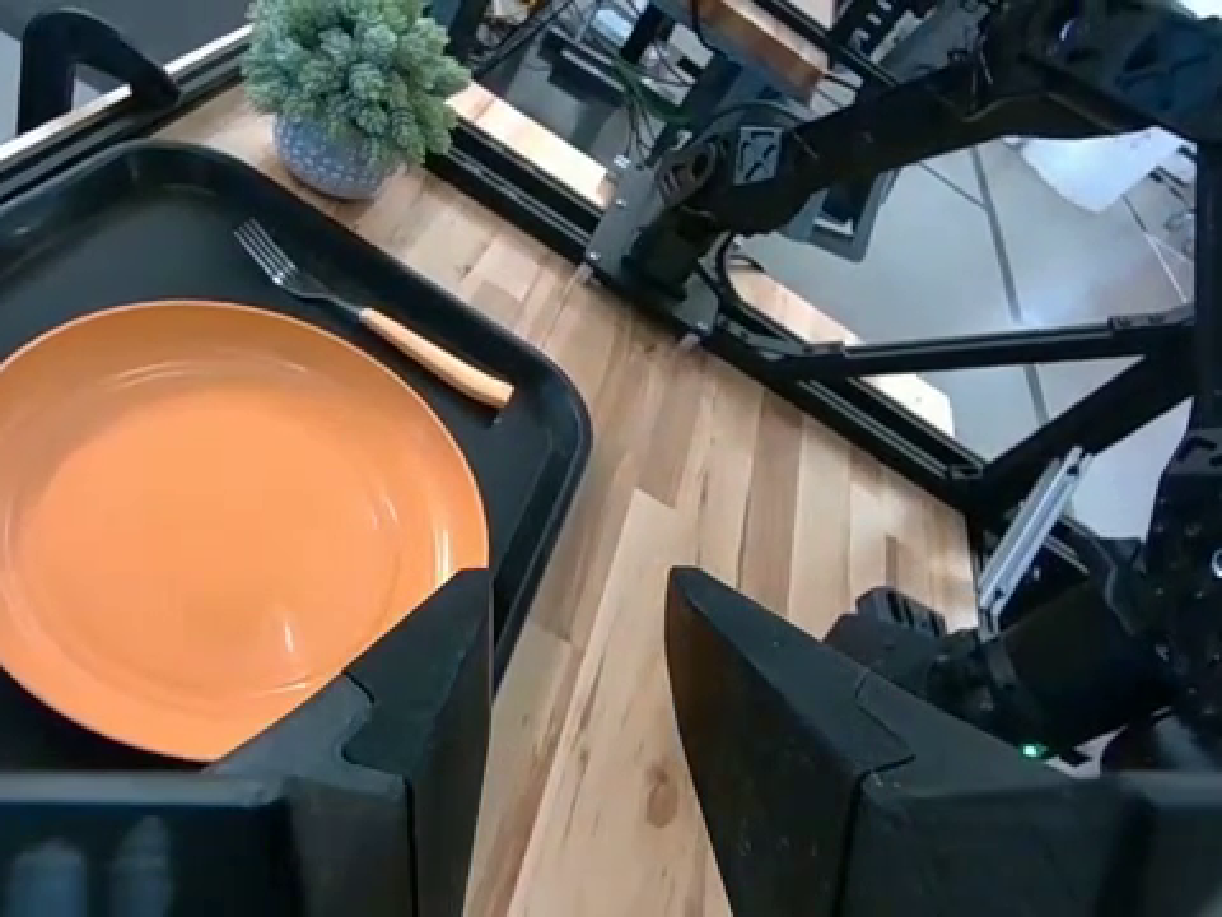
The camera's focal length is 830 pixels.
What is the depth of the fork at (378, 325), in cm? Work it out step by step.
True size ≈ 20.9 cm
Edges: (235, 234), (502, 404)
Size in pixels = sqrt((502 - 235)^2 + (404 - 234)^2) = 317 px
Depth = focal length * true size / size in pixels = 830 * 20.9 / 317 = 54.7 cm
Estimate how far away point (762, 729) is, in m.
0.076
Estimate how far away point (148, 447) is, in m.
0.414
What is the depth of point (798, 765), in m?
0.069
